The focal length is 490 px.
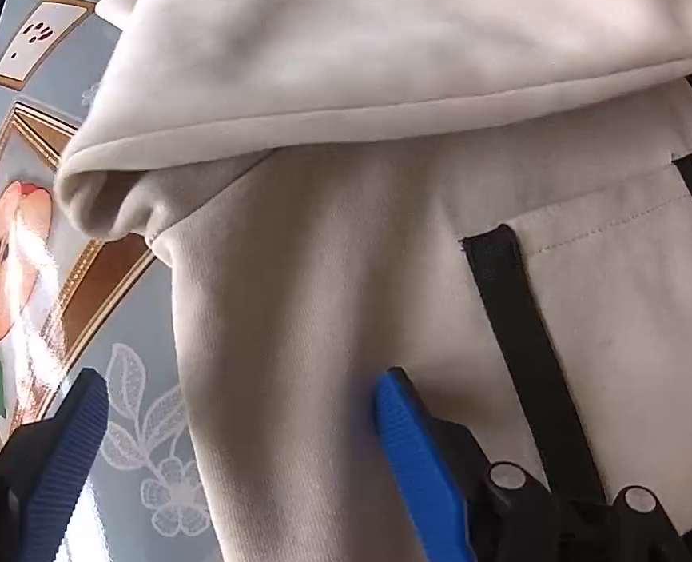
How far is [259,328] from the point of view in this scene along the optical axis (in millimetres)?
120

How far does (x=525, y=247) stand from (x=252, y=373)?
8.7 centimetres

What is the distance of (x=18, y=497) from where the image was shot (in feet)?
0.198

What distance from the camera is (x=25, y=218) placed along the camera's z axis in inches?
6.20

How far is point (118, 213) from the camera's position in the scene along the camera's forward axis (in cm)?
11.9

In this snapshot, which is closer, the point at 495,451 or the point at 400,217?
the point at 495,451

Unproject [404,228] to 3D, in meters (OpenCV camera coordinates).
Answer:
(0.017, -0.015, 0.138)

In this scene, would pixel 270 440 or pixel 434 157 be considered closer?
pixel 270 440

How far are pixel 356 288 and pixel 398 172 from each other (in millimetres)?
38

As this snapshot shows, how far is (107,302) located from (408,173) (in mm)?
100

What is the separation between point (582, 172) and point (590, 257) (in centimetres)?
3.2

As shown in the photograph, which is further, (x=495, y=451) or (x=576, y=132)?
(x=576, y=132)

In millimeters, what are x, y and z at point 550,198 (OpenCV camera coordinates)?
(67, -25, 149)

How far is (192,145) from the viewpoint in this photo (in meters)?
0.111

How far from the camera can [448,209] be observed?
0.144 meters

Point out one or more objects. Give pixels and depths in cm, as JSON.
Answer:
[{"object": "black-bordered pocket", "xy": [635, 328], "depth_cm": 13.1}]

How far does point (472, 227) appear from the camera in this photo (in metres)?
0.143

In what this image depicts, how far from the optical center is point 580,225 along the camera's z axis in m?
0.145
